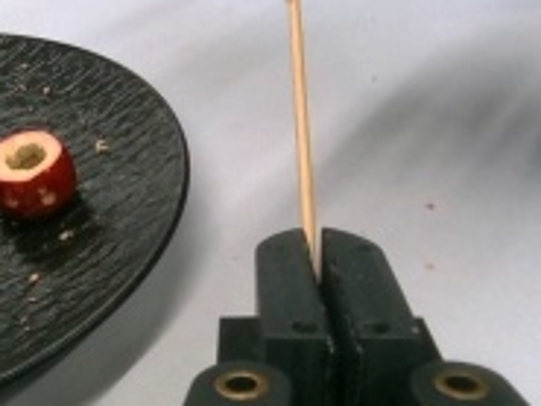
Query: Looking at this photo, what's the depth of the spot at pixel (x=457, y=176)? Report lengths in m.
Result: 0.263 metres
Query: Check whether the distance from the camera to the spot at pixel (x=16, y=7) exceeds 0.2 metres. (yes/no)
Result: Yes
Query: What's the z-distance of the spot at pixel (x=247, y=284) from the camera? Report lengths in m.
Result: 0.211 metres
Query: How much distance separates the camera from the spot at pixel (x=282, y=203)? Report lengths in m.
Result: 0.245 metres
